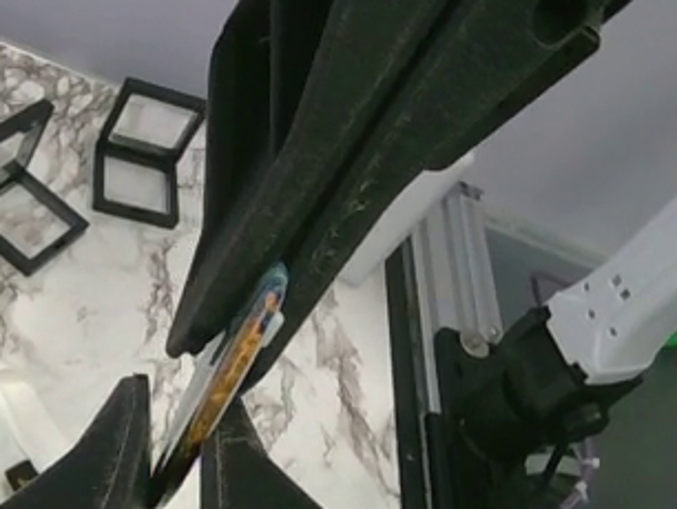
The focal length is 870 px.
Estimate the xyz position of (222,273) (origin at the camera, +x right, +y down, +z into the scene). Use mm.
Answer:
(-19, 3, 140)

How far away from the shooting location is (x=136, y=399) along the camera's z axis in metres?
0.13

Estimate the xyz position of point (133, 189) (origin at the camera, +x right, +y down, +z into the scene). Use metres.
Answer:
(-0.165, -0.052, 0.685)

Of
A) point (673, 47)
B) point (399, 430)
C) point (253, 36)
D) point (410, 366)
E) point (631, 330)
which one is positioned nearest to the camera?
point (253, 36)

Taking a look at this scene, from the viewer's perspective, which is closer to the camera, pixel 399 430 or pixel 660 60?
pixel 399 430

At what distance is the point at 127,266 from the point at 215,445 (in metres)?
0.54

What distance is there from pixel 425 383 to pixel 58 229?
0.32 meters

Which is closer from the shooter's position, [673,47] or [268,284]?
[268,284]

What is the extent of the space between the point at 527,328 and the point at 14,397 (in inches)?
13.98

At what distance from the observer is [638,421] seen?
84.1cm

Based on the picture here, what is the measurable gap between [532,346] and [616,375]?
62 millimetres

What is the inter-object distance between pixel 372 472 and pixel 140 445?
54.6 cm

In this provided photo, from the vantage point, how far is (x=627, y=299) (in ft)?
1.83

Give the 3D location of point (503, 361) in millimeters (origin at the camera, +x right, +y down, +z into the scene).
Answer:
(119, 79, 656)

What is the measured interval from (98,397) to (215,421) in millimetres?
459

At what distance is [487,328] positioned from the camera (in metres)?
0.81

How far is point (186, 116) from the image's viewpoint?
72.2 cm

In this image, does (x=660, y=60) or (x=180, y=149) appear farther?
(x=660, y=60)

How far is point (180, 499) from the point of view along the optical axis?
54.0 centimetres

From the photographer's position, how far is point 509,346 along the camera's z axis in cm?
64.7

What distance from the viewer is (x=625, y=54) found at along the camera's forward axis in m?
0.81

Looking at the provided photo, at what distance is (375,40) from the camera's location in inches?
5.42

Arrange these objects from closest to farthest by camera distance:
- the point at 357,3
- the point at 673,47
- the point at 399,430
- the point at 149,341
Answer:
the point at 357,3 → the point at 149,341 → the point at 399,430 → the point at 673,47
